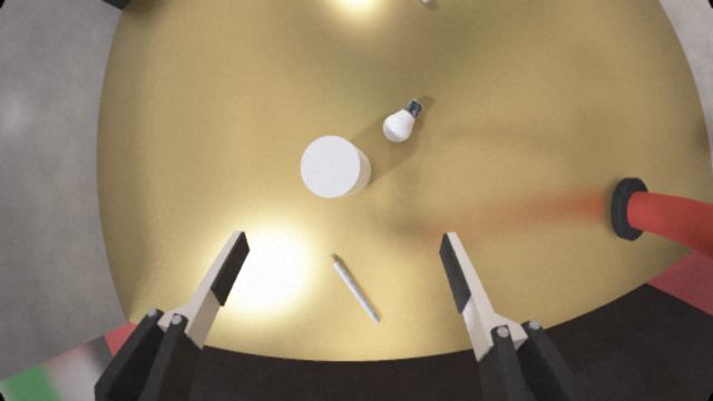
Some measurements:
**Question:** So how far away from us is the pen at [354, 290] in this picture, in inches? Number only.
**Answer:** 11.3

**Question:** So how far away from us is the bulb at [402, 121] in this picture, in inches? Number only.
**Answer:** 9.7

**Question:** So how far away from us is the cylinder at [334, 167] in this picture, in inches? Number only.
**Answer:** 8.7

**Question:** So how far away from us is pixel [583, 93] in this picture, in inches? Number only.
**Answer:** 8.7

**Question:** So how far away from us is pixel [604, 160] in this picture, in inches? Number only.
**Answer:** 8.7

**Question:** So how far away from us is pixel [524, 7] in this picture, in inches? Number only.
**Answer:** 8.9

